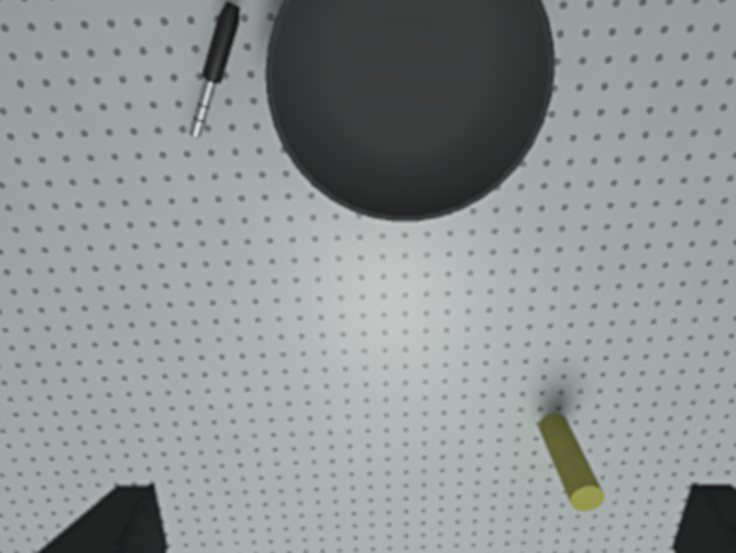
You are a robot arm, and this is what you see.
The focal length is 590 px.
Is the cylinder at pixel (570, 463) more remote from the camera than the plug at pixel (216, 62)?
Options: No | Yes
Yes
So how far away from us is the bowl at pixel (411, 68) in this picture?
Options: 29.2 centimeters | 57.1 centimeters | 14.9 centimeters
29.2 centimeters
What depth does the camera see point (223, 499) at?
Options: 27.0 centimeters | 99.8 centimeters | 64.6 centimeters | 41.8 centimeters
41.8 centimeters
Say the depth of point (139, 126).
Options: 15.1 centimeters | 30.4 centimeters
30.4 centimeters
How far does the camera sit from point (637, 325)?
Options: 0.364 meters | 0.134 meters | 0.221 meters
0.364 meters
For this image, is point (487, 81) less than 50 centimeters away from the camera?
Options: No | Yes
Yes
